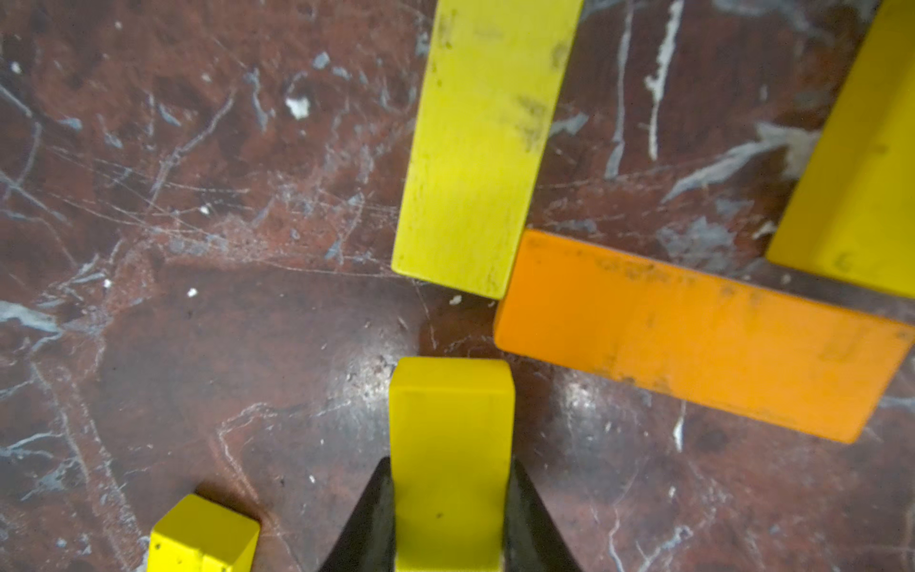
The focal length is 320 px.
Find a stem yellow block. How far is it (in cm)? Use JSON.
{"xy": [480, 148], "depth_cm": 7.1}
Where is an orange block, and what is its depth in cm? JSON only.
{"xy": [694, 342], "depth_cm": 7.5}
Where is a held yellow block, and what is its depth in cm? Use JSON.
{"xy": [451, 459], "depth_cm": 8.0}
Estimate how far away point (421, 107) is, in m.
0.071
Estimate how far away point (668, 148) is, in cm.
8.0
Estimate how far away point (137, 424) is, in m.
0.118
